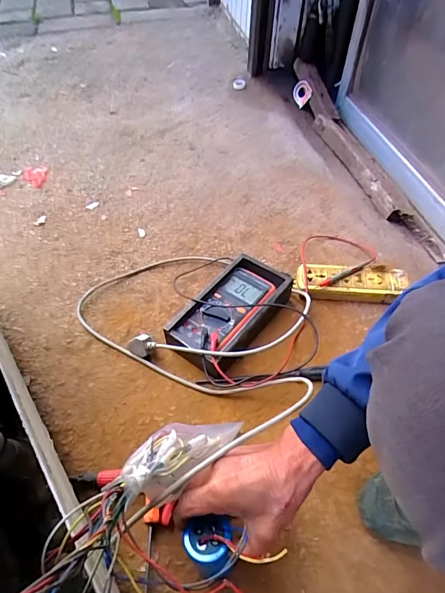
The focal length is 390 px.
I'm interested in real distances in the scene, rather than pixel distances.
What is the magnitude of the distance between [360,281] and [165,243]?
1.217 ft

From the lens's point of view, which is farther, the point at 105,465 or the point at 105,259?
the point at 105,259

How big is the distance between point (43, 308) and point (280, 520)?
52.0 centimetres

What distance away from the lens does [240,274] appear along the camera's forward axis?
0.65 metres

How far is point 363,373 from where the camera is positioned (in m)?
0.35

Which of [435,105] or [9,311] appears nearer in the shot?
[9,311]

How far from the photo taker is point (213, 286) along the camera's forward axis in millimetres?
626

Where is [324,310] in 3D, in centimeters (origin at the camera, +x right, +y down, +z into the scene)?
(17.4, 2.5, 66.0)

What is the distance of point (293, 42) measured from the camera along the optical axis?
1331 mm

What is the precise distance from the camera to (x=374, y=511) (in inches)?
16.96

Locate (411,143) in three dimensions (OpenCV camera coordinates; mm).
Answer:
(462, -370, 977)

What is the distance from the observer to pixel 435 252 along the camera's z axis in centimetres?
86.6

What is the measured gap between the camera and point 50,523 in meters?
0.40

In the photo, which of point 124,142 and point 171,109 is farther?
point 171,109

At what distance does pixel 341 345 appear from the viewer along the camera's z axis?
0.61 m

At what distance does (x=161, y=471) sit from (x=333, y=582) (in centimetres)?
25.5

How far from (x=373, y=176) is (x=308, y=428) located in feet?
2.53

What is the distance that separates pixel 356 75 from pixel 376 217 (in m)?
0.53

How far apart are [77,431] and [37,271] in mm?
334

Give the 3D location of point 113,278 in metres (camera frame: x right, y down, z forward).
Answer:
(-0.196, -0.030, 0.702)

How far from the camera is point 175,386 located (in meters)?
0.56

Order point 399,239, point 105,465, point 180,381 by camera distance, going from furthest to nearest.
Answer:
point 399,239 → point 180,381 → point 105,465

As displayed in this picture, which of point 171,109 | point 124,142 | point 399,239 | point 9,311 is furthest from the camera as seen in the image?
point 171,109
